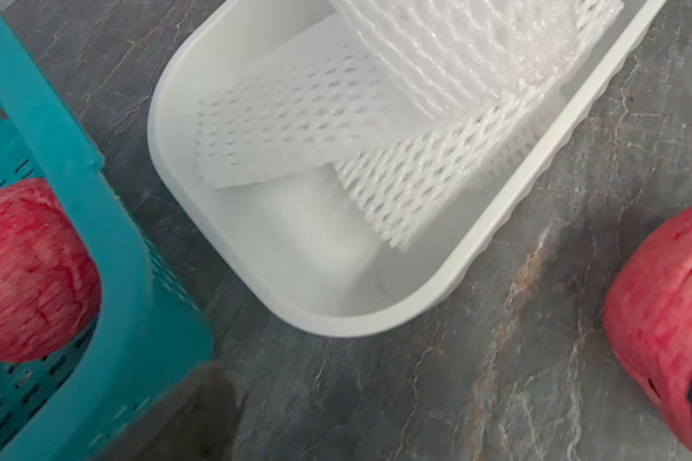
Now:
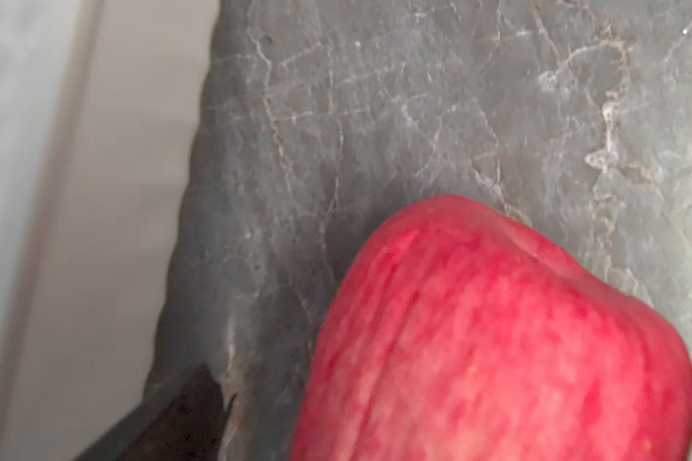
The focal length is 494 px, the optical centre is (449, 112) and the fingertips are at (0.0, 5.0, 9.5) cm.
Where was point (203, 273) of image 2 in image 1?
[543, 195]
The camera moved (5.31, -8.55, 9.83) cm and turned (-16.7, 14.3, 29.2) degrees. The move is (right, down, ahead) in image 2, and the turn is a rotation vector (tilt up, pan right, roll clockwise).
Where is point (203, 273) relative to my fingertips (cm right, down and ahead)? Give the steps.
Match in image 1: (543, 195)
Lens distortion: small
With the camera's turn undone = (543, 195) rotated by (16.7, -14.3, -29.2) degrees = (415, 30)
Disparity in y = 30 - 273 = -243 px
Pixels from centre = 30 - 112 = -82 px
Depth = (focal length * move down - pixels from centre * move ahead) / disparity = (494 * (-8.55) - (-82) * 9.83) / (-243) = (-4223.7 - (-806.06)) / (-243) = -3417.64 / (-243) = 14.1 cm
Right of the camera ~ -7.0 cm
Down from the camera ~ 4.3 cm
From the fingertips = (right, down, depth) - fingertips = (-7.0, 4.3, 14.1) - (0.0, 5.0, 9.5) = (-7.0, -0.7, 4.6) cm
Between the fingers? no
